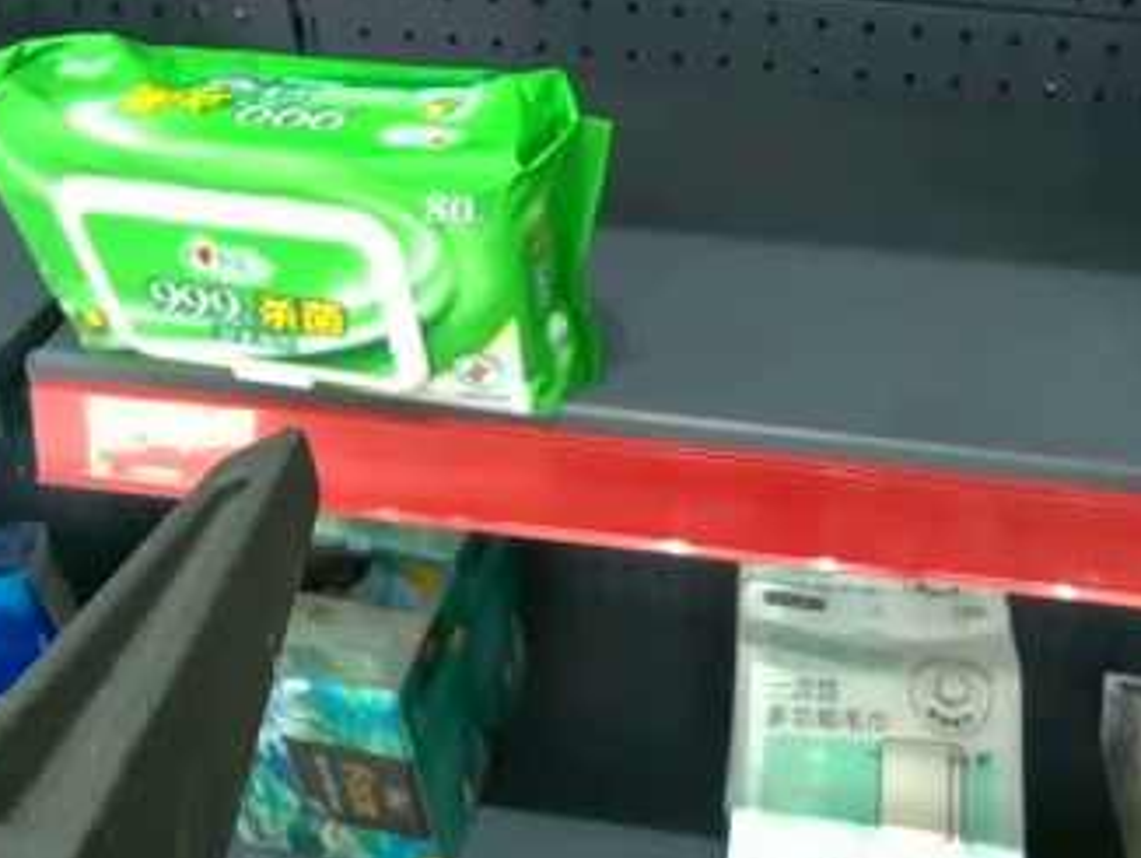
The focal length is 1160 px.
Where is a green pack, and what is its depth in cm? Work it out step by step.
Pixel: (302, 215)
Edge pixels: (6, 200), (585, 245)
Apparent size = √((585 - 6)² + (245 - 200)²) = 581 px
Actual size ≈ 17.1 cm
Distance = focal length × actual size / apparent size = 1160 × 17.1 / 581 = 34.1 cm
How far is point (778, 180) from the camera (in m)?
0.513
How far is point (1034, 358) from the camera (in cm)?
42.3
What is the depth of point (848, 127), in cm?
55.2
